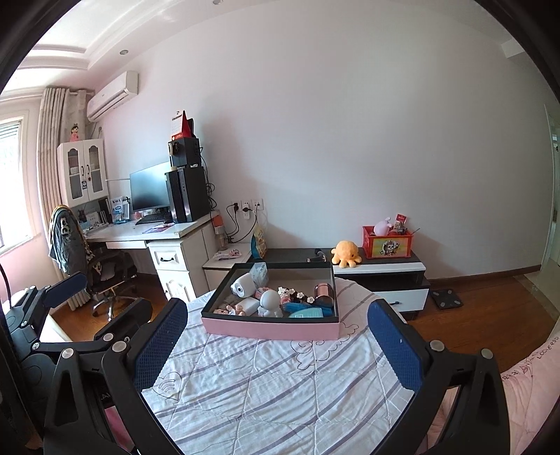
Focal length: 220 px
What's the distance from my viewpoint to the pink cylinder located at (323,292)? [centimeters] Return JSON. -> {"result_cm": 46.6}
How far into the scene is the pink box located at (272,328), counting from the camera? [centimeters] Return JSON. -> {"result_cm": 39.0}
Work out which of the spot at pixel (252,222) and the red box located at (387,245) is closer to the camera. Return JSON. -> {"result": "red box located at (387,245)"}
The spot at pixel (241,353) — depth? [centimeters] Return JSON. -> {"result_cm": 36.8}
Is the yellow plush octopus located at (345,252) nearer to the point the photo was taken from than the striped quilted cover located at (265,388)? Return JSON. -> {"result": false}
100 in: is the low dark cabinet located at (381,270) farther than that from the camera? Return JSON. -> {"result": false}
